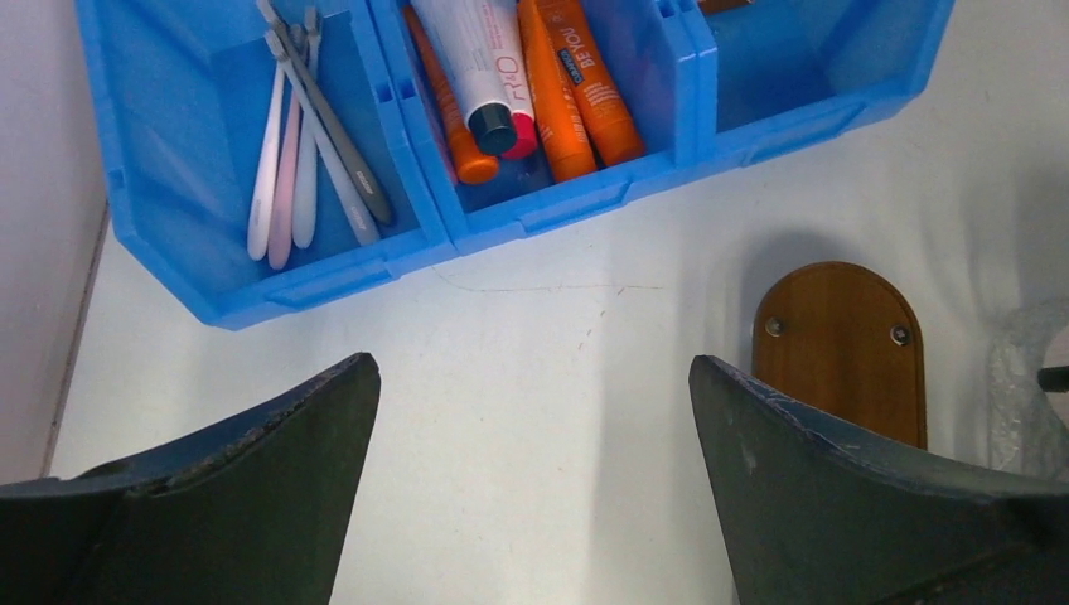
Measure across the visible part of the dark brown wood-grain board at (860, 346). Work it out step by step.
Real span ~ 10.5 cm
Opposite edges: (760, 305), (923, 372)
Apparent span = sqrt((923 - 760)**2 + (372 - 305)**2) = 176 px
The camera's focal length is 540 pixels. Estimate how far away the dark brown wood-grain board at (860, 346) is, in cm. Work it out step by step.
Depth = focal length * real span / apparent span = 540 * 10.5 / 176 = 32.2 cm
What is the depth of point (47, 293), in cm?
38.8
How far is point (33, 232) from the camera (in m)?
0.378
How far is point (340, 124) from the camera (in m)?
0.381
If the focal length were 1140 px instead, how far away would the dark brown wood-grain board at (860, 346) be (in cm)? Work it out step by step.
Depth = focal length * real span / apparent span = 1140 * 10.5 / 176 = 68.0 cm
